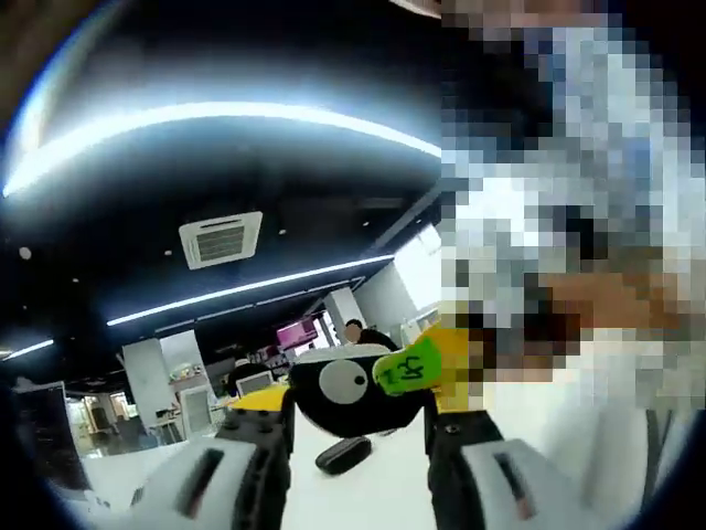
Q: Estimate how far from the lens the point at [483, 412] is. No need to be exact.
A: 7 cm.
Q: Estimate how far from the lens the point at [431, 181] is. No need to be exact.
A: 346 cm.
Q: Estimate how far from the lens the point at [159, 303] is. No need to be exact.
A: 266 cm.
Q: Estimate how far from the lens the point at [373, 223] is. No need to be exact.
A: 394 cm.
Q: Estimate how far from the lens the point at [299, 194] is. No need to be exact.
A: 247 cm.
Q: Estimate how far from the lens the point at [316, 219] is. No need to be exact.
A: 306 cm.
